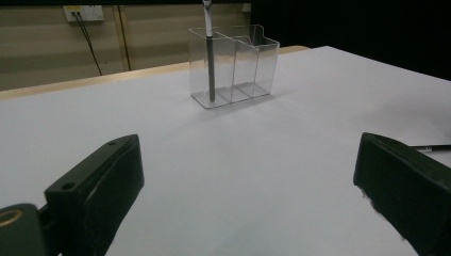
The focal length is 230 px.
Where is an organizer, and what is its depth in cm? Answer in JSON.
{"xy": [245, 50], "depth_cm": 31.6}
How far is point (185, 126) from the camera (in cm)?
29.8
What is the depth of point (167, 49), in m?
1.526
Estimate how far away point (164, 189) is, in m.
0.212
